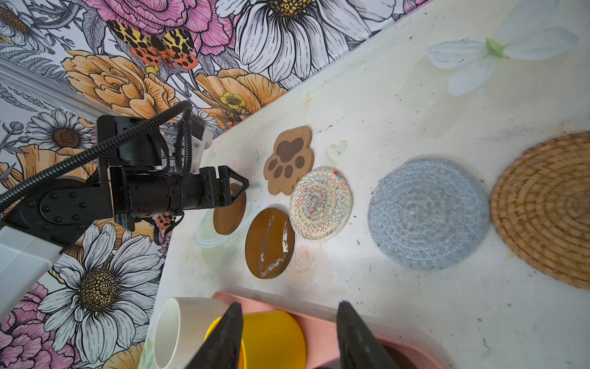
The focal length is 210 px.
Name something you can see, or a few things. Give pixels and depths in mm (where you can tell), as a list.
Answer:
- pale blue woven coaster (428, 214): 206 mm
- rattan coaster (549, 211)

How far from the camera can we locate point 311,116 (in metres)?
0.375

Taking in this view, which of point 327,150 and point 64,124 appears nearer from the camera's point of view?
point 327,150

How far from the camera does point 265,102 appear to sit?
20.71 inches

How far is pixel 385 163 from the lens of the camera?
0.842 feet

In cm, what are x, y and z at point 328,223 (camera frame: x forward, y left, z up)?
(27.8, -5.4, -3.6)

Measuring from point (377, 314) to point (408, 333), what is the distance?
0.030m

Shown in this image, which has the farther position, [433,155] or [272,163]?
[272,163]

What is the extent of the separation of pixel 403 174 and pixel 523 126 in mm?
98

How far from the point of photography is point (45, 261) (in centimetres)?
22.2

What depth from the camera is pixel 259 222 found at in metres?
0.370

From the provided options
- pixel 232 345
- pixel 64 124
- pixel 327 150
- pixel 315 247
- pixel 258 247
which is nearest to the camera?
pixel 232 345

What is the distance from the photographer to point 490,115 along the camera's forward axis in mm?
200

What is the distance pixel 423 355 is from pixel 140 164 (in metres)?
0.365

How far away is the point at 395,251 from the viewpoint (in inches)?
8.56

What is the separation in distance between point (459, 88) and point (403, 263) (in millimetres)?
189

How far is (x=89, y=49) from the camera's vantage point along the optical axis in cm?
43.9

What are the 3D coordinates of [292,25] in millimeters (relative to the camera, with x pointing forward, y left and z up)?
(351, -6, 270)
